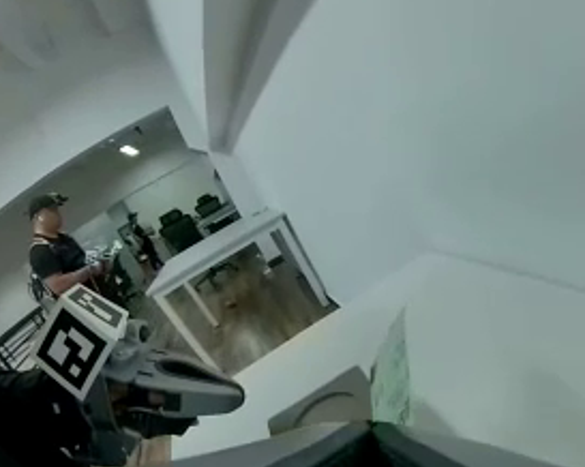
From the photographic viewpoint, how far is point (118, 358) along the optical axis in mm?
276

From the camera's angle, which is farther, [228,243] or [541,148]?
[228,243]

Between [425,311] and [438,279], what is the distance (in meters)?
0.090

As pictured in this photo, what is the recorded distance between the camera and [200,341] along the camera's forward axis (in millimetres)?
2875

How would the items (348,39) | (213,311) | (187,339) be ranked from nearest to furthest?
(348,39) < (187,339) < (213,311)

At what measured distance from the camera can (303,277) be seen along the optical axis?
2906mm

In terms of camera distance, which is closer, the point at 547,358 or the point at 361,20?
the point at 547,358

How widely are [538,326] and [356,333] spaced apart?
0.931 feet

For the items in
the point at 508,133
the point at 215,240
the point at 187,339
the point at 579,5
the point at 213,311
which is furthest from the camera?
the point at 213,311

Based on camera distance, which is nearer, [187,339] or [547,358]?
[547,358]

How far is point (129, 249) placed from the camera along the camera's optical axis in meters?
5.019

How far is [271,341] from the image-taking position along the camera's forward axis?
7.341 feet

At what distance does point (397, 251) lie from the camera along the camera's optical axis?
0.820 meters

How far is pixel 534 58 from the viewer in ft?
0.839

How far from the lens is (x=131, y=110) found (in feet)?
10.588

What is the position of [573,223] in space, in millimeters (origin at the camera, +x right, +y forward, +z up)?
(326, 290, 19)

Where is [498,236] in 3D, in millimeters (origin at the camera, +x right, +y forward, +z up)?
(314, 433, 0)

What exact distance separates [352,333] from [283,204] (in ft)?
4.965

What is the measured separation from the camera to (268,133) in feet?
4.808

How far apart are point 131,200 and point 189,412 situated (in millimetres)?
5404

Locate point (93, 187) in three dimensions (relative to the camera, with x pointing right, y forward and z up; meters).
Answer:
(-3.039, 4.836, 0.718)

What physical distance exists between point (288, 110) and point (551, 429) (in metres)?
1.082

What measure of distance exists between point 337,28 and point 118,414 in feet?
2.233
